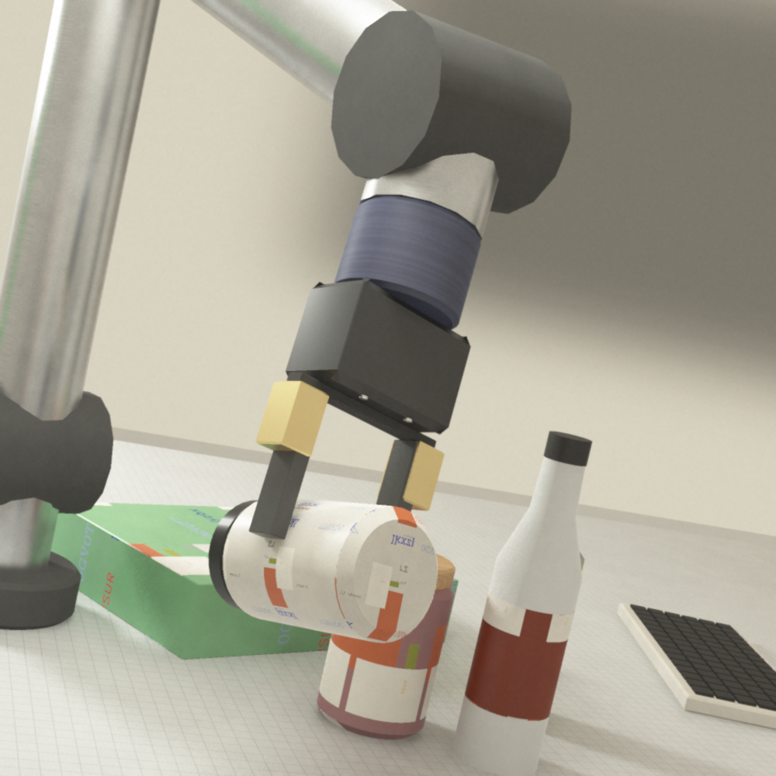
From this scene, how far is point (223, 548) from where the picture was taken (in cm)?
71.1

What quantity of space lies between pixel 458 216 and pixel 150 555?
432 millimetres

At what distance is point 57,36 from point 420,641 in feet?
1.627

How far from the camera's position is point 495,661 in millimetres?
882

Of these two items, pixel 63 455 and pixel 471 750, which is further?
pixel 63 455

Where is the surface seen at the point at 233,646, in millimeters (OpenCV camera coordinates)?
(-117, 197, 1001)

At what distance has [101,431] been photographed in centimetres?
98.5

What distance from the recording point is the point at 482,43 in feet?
2.417

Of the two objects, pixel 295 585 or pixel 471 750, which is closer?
pixel 295 585

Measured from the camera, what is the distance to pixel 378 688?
89.0cm

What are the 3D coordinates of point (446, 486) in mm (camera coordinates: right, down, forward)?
(259, 433, 5791)

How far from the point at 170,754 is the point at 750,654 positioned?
0.707 meters

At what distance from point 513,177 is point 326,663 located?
0.374 metres

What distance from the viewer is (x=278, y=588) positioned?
66.8cm

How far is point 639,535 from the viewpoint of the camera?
1958mm

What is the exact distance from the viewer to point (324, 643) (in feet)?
3.495

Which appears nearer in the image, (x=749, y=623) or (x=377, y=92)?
(x=377, y=92)
